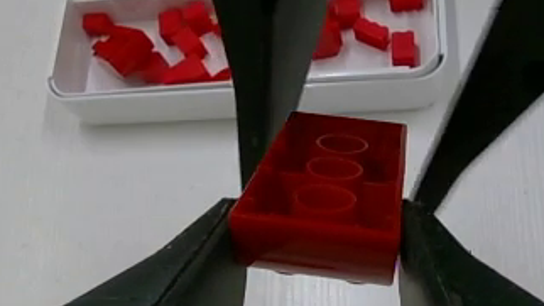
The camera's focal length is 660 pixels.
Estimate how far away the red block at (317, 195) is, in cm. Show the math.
Actual size ≈ 3.1 cm
Opposite edges: (247, 187), (400, 205)
Size in pixels = sqrt((400 - 247)^2 + (205 - 187)^2) = 154 px
Distance = focal length * actual size / size in pixels = 660 * 3.1 / 154 = 13.3 cm
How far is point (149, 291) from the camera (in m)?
0.09
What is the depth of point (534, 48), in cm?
12.9
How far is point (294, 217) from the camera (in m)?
0.13
